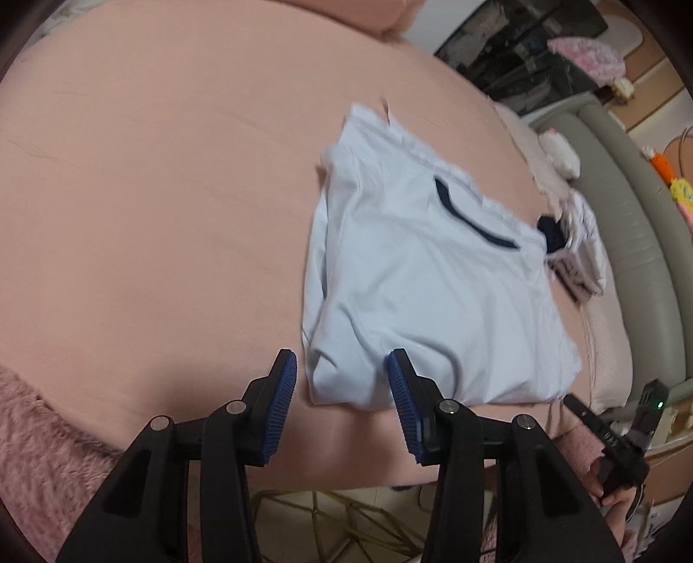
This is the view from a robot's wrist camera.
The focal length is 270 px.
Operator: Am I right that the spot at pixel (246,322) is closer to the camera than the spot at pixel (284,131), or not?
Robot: Yes.
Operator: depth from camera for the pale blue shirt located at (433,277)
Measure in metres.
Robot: 0.175
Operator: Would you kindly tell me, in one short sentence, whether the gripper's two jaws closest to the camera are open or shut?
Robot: The two jaws are open, with a gap between them.
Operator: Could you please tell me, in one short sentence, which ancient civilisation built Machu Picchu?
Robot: Machu Picchu was built by the Inca civilisation.
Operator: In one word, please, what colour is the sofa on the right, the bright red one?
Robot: Grey
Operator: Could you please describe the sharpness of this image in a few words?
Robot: Slightly soft and grainy
